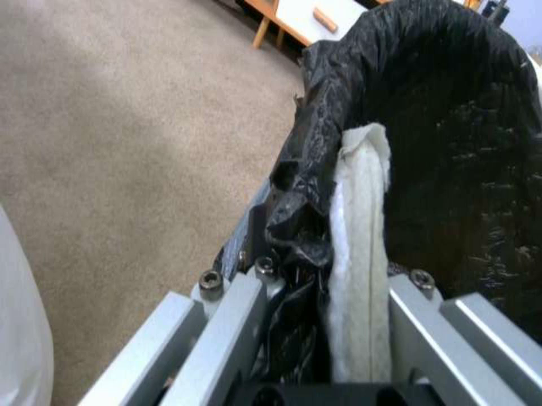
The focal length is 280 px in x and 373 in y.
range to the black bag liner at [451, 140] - 0.177 m.
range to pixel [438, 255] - 0.204 m.
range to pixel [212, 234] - 0.612 m.
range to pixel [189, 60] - 1.046 m.
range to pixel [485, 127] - 0.170 m.
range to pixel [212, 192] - 0.686 m.
